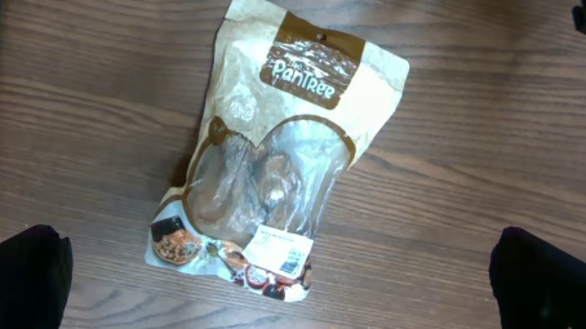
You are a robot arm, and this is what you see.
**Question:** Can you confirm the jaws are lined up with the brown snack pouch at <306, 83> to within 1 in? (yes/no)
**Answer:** no

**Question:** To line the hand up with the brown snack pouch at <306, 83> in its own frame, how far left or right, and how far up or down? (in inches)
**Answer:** 1.3 in right, 2.4 in down

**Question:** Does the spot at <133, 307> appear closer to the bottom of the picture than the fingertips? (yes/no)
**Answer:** yes

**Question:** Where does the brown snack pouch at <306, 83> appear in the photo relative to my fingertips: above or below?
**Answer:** above

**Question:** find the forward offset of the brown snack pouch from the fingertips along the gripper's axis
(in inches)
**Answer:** roughly 9.3 in

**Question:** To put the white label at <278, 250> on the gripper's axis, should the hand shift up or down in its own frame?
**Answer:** down

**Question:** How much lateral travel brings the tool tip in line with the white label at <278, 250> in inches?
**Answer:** 0.4 in right

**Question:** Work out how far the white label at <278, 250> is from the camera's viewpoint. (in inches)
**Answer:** roughly 12.9 in

